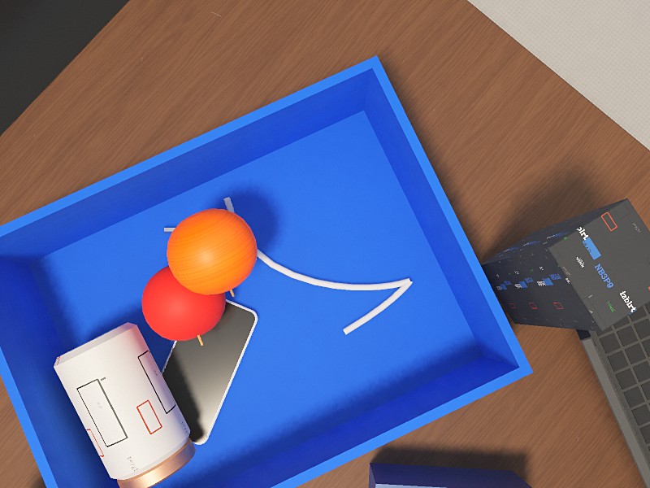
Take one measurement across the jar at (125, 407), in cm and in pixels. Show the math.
Real size ≈ 13.8 cm
Edge pixels: (91, 339), (163, 480)
Apparent size = √((163 − 91)² + (480 − 339)²) = 158 px
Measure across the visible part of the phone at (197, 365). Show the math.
Real size ≈ 6.9 cm
Edge pixels: (169, 353), (232, 380)
Apparent size = √((232 − 169)² + (380 − 353)²) = 69 px
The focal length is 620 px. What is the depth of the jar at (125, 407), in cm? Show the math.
Depth = focal length × real size / apparent size = 620 × 13.8 / 158 = 54.2 cm
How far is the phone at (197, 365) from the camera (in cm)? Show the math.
Depth = focal length × real size / apparent size = 620 × 6.9 / 69 = 62.0 cm
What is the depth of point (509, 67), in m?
0.663
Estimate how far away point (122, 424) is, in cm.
53.4
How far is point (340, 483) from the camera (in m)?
0.619
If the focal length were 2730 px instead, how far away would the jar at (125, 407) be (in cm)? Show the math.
Depth = focal length × real size / apparent size = 2730 × 13.8 / 158 = 238.4 cm
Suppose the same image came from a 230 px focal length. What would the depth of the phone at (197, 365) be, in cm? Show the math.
Depth = focal length × real size / apparent size = 230 × 6.9 / 69 = 23.0 cm
